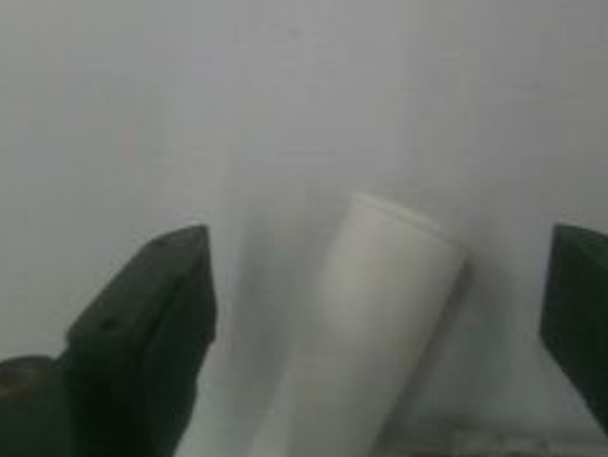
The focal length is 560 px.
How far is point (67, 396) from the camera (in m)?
0.061
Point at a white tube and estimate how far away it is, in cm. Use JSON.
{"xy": [391, 268], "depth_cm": 12.1}
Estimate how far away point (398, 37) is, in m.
0.125
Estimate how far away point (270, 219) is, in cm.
12.5
